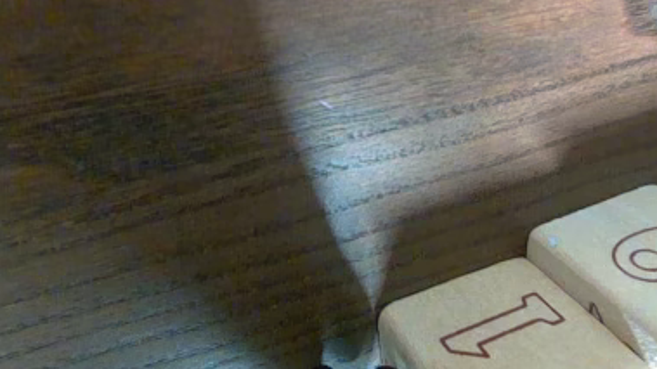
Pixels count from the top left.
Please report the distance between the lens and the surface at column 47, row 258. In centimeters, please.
Roughly 6.9 cm.
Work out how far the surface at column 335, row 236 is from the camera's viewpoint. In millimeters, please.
Roughly 83 mm.
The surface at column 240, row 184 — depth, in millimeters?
Roughly 73 mm.
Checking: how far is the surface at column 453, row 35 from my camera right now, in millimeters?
Roughly 75 mm.
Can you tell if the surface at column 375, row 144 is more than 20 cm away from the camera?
Nope.
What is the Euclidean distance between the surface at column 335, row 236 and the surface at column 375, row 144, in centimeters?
Roughly 1.5 cm.
